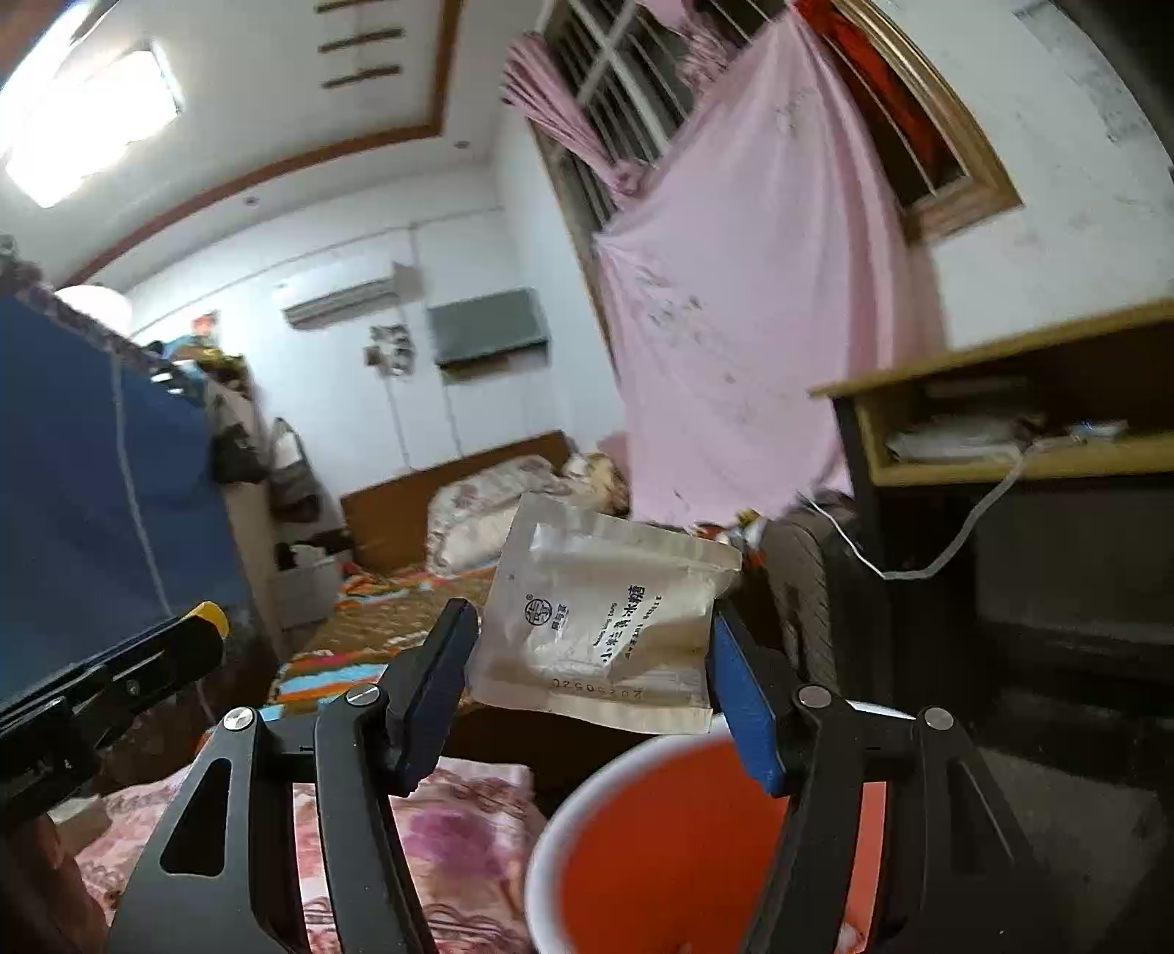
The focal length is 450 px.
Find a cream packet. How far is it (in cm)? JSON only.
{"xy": [596, 610], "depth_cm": 11.2}
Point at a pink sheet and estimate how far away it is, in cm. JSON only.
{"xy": [756, 273], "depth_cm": 102.0}
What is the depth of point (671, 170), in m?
1.146
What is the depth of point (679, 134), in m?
1.026
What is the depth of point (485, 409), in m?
2.688
